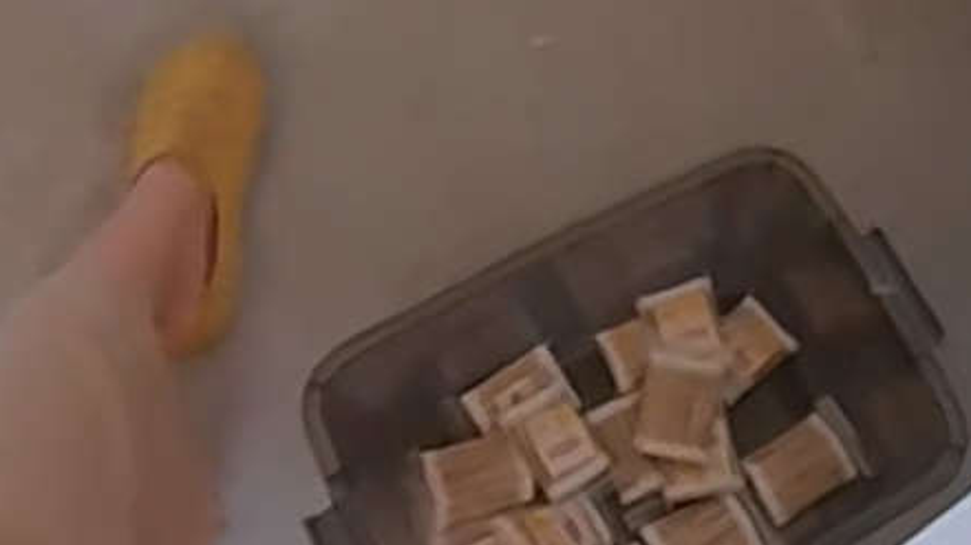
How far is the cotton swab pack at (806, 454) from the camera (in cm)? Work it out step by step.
Endpoints: (754, 492), (854, 431)
Physical size ≈ 8.6 cm
Size in pixels = √((854 − 754)² + (492 − 431)²) = 117 px
Focal length ≈ 1330 px
Depth = focal length × physical size / size in pixels = 1330 × 8.6 / 117 = 97.8 cm
